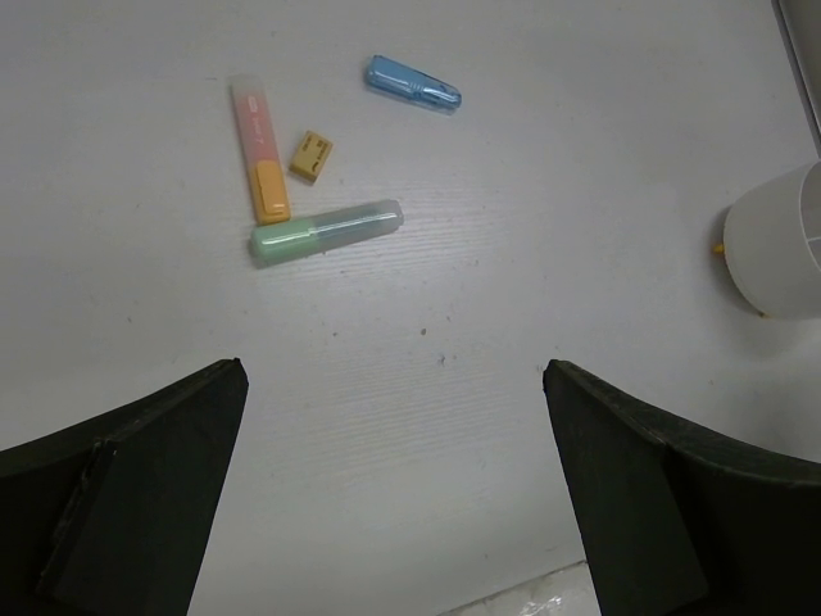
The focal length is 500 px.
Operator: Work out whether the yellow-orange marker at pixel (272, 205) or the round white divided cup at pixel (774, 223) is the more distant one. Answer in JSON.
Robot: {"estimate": "round white divided cup"}
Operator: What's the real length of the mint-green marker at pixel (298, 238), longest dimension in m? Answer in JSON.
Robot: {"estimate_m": 0.119}
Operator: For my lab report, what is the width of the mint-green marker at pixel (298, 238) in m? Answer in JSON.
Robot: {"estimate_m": 0.026}
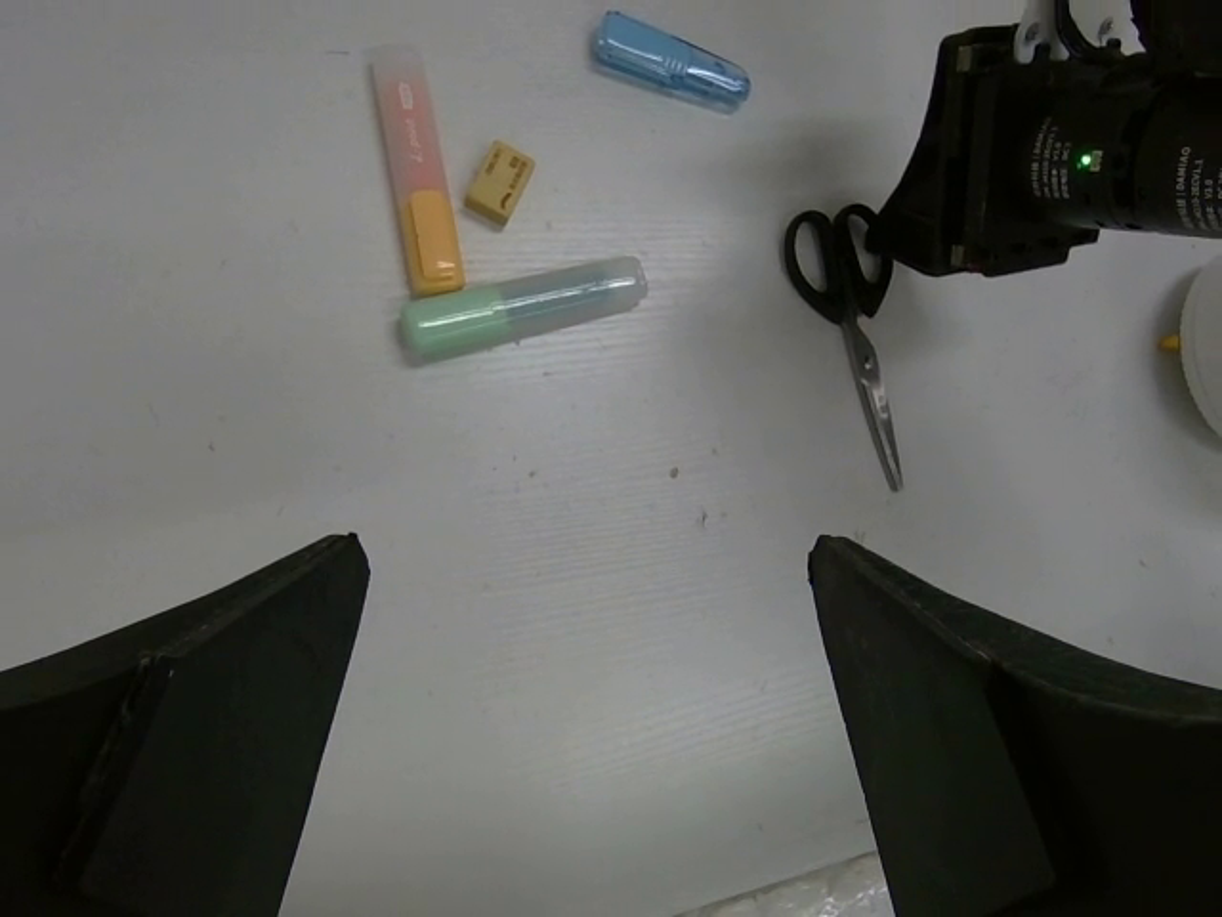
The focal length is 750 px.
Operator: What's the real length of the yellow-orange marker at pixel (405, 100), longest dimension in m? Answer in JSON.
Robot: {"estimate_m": 0.119}
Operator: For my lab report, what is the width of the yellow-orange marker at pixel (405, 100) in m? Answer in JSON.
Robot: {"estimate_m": 0.023}
